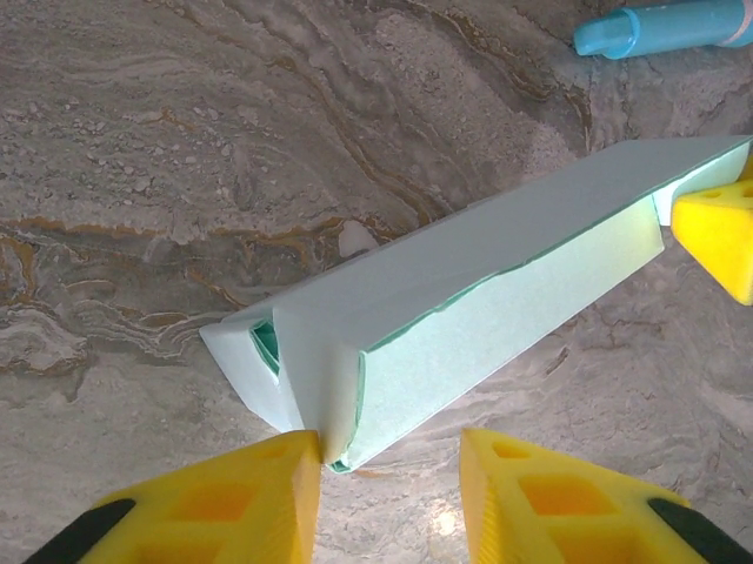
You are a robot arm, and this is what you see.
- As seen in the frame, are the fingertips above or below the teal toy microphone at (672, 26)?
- In the frame, the fingertips are below the teal toy microphone at (672, 26).
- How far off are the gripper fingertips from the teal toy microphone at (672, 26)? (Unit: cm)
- I'd put it at 37.9 cm.
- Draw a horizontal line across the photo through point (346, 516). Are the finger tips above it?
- Yes.
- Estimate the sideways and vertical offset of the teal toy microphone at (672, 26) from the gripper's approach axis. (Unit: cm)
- It's 20.2 cm to the right and 9.6 cm up.
